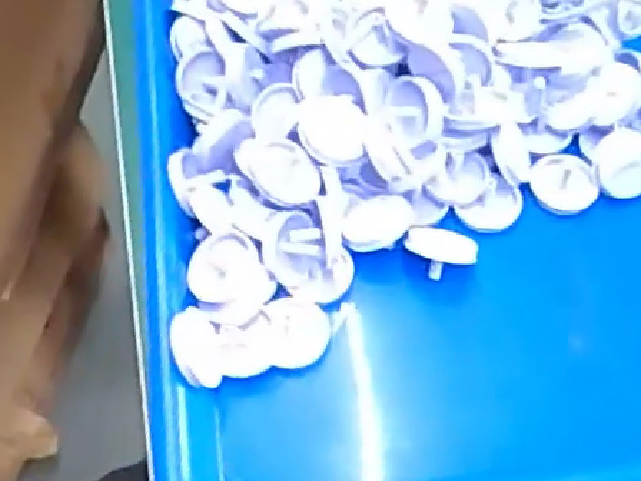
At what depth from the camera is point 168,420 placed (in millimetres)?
330

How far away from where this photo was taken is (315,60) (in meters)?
0.41

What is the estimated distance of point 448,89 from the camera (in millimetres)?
394

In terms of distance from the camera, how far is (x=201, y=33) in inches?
16.98

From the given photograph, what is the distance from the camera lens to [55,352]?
1.06 meters

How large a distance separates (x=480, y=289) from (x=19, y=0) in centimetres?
44.1

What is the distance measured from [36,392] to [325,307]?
73.4 centimetres

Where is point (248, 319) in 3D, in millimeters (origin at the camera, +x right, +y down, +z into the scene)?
(-28, 32, 360)

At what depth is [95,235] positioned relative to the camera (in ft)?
3.72

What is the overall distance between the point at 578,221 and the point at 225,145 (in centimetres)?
16.4

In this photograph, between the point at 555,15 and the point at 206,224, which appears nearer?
the point at 206,224

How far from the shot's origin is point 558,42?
0.43m

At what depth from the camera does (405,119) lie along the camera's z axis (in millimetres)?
395

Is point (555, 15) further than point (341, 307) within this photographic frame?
Yes

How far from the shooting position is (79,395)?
1.09 meters

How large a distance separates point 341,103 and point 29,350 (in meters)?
0.71

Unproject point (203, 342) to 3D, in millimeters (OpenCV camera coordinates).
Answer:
(-45, 41, 354)

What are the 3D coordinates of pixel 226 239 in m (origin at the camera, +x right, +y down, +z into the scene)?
(-0.038, 0.000, 0.377)

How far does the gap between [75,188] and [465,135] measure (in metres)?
0.75

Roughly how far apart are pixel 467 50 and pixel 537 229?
8.6 centimetres
